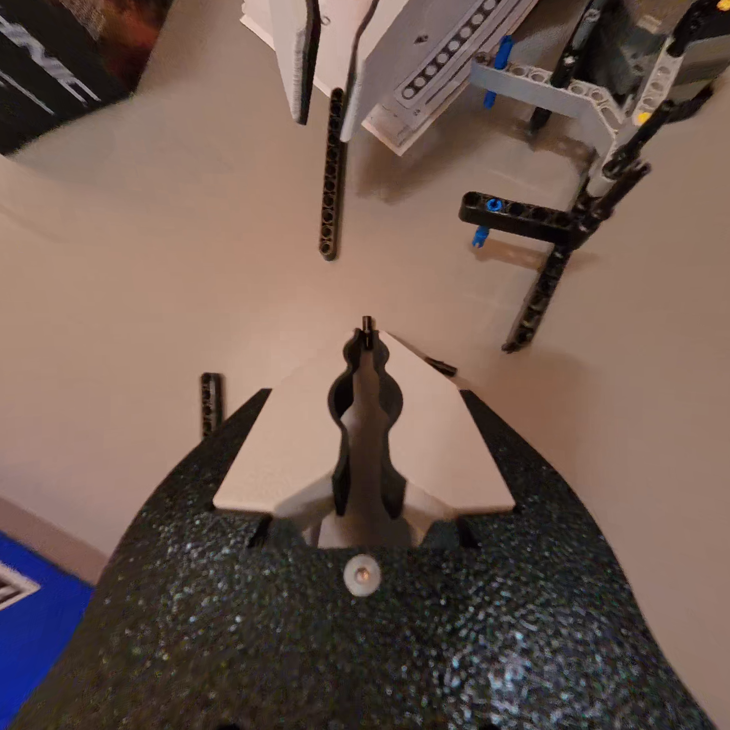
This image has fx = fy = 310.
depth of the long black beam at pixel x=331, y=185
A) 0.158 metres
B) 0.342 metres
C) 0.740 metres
A
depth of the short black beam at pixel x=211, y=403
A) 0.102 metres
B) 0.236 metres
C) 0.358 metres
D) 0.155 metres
D
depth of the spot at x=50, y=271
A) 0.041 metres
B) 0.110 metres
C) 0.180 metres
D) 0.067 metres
C
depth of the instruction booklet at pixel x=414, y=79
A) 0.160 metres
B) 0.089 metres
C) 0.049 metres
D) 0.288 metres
A
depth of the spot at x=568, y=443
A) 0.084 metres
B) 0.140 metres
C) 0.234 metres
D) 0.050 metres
B
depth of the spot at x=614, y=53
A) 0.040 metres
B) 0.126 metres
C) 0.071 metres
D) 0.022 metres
B
